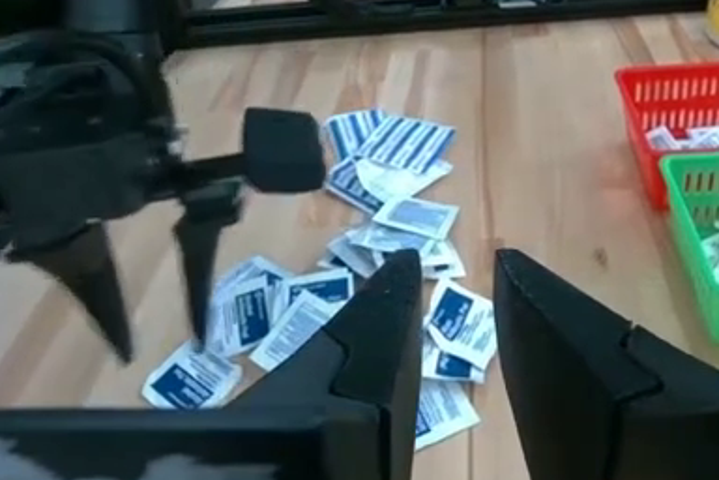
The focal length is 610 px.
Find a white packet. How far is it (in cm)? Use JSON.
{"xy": [446, 415], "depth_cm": 31.4}
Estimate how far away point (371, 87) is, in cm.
61.1
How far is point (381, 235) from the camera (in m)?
0.401
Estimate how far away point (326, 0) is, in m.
0.701
